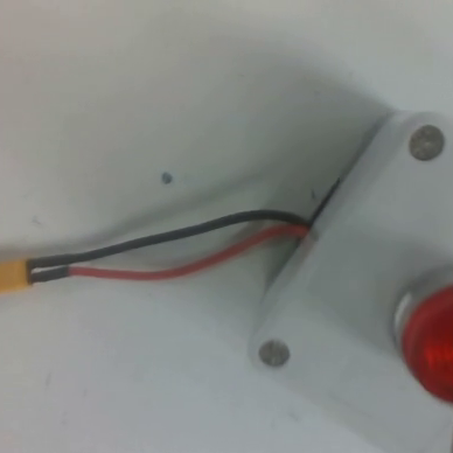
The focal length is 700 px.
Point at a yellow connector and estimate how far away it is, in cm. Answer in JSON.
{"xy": [5, 279], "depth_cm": 24.1}
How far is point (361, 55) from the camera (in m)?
0.216
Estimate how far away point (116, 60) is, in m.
0.224
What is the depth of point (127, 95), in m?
0.227
